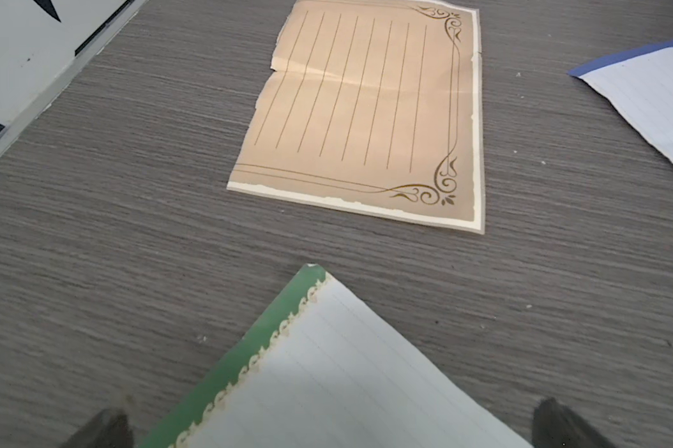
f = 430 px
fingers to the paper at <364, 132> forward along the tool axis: 6.4 inches
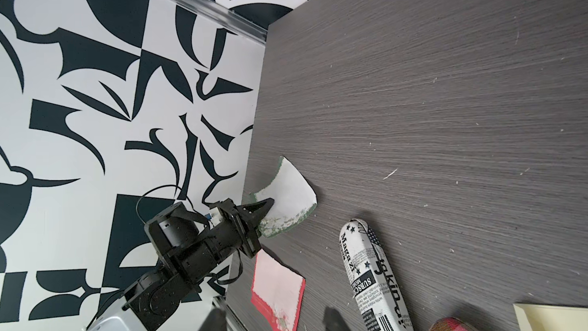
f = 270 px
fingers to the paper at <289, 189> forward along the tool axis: 15.7 inches
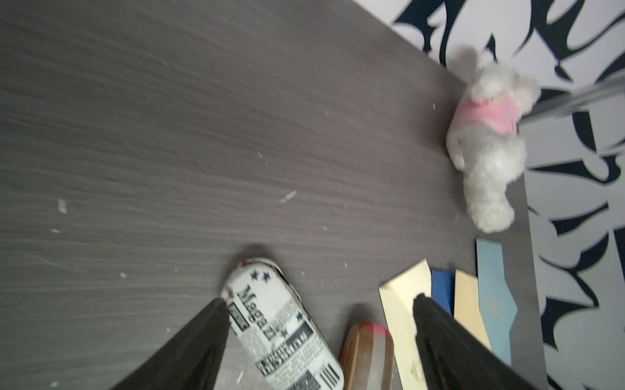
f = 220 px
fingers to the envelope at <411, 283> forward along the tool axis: 6.8 inches
